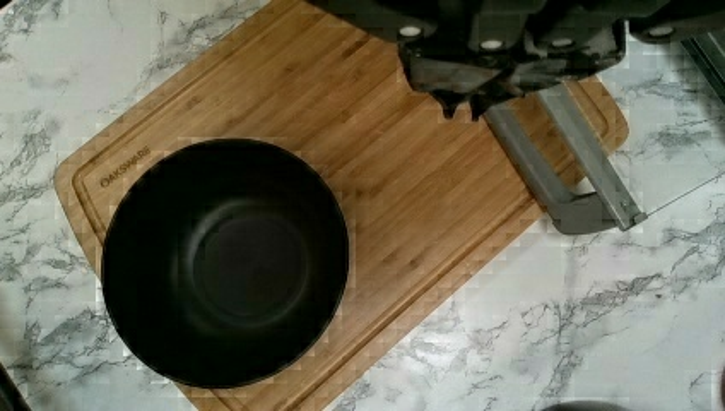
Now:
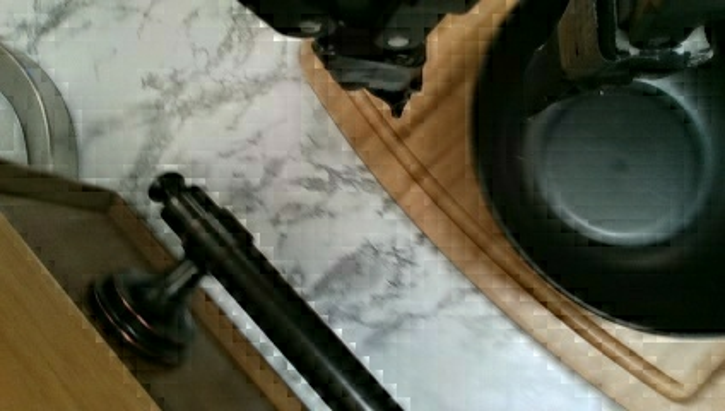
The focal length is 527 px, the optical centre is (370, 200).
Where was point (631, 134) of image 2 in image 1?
[261, 247]
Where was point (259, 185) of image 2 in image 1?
[20, 262]
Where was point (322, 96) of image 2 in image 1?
[65, 206]
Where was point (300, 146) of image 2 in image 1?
[54, 236]
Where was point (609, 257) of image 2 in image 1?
[229, 330]
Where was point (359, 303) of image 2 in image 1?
[75, 352]
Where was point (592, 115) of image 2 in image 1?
[238, 232]
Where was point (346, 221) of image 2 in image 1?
[75, 292]
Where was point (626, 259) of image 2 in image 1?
[240, 331]
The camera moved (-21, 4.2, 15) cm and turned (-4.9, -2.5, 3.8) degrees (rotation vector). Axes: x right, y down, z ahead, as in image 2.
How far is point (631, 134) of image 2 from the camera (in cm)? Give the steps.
Same point in image 1: (261, 247)
Lens distortion: small
With the camera's turn undone = (261, 247) rotated by (4.9, 2.5, -3.8) degrees = (287, 208)
Disparity in x = 287 - 631 = -344 px
Pixels from centre = 287 - 370 = -83 px
Depth = (focal length * move right - pixels from centre * move ahead) / disparity = (527 * (-21) - (-83) * 15) / (-344) = (-11067 - (-1245)) / (-344) = -9822 / (-344) = 28.6 cm
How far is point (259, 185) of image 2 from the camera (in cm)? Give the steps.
Same point in image 1: (20, 262)
Lens distortion: small
With the camera's turn undone = (20, 262) rotated by (4.9, 2.5, -3.8) degrees = (58, 237)
Disparity in x = 58 - 259 = -201 px
Pixels from centre = 58 - 370 = -312 px
Depth = (focal length * move right - pixels from centre * move ahead) / disparity = (527 * (-21) - (-312) * 15) / (-201) = (-11067 - (-4680)) / (-201) = -6387 / (-201) = 31.8 cm
